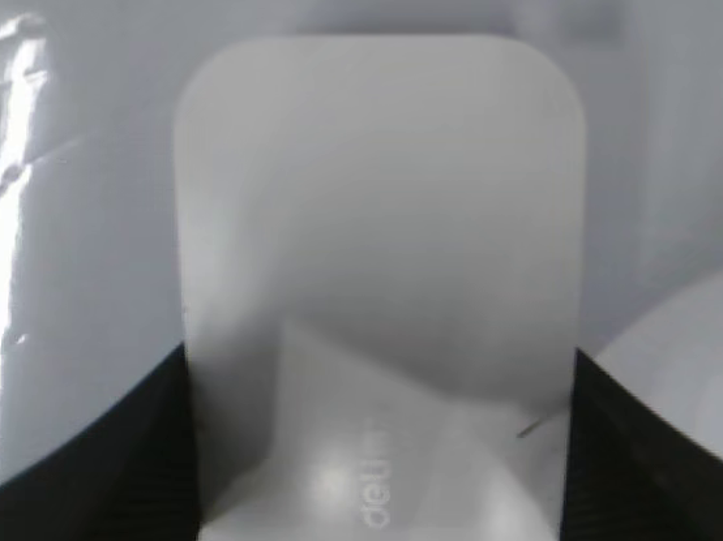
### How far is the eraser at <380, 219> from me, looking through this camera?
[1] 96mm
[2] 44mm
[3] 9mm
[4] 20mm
1

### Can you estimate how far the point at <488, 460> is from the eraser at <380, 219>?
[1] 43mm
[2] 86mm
1

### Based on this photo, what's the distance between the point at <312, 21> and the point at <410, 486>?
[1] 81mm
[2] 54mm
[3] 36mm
1

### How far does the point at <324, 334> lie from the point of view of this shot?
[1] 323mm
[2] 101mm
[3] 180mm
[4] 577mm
2

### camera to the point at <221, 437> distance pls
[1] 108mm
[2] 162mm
1

